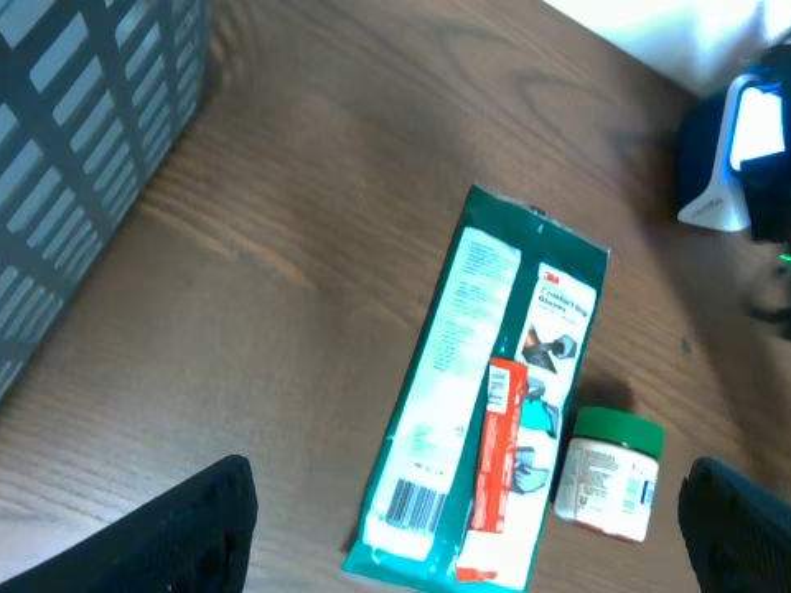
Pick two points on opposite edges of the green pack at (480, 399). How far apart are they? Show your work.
Actual size ≈ 12.8 cm
Edges: (406, 377), (561, 425)
Size in pixels = √((561 − 406)² + (425 − 377)²) = 162 px
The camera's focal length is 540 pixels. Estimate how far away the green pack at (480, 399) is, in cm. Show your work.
Depth = focal length × actual size / size in pixels = 540 × 12.8 / 162 = 42.7 cm
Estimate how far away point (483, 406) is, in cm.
39.5
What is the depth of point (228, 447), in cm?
34.5
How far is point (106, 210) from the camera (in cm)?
28.6
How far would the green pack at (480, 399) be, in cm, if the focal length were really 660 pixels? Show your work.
Depth = focal length × actual size / size in pixels = 660 × 12.8 / 162 = 52.1 cm
